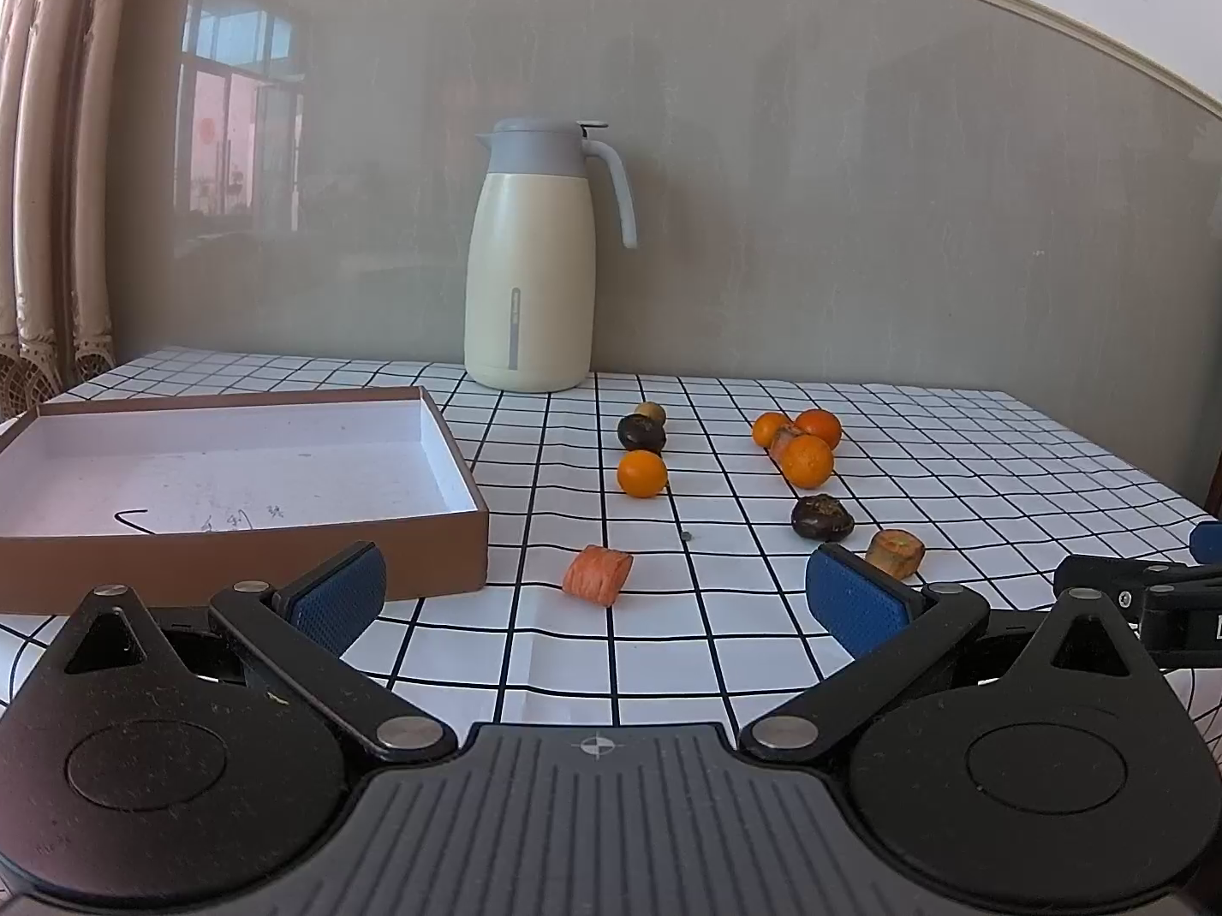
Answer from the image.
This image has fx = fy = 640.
Input: For someone standing across from the camera and looking straight back at it, is the orange carrot chunk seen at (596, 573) to the right or left of the dark round fruit seen at (819, 520)?
A) left
B) right
Output: B)
Input: Of the two ends of the x-interval covering the dark round fruit seen at (819, 520) and the orange carrot chunk, which, right or left, is set by the orange carrot chunk?
A) right
B) left
Output: B)
